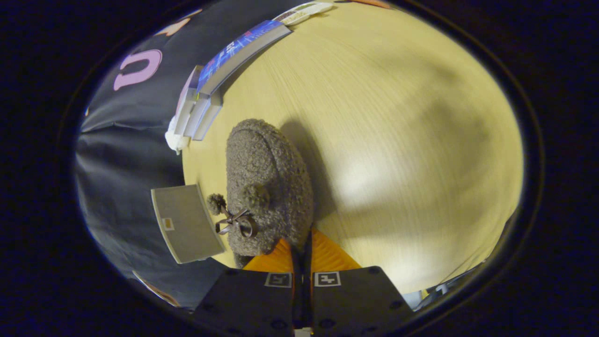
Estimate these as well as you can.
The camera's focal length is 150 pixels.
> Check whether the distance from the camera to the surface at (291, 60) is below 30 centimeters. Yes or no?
yes
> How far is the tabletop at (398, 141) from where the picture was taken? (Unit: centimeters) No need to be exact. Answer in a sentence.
The depth is 12 centimeters.
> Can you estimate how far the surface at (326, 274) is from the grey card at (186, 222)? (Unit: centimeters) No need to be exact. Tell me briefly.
Roughly 44 centimeters.
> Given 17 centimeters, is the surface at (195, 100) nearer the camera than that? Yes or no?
no
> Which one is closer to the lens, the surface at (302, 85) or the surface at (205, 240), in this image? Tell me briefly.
Should be the surface at (302, 85).
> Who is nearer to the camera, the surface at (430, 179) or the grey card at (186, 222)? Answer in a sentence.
That's the surface at (430, 179).
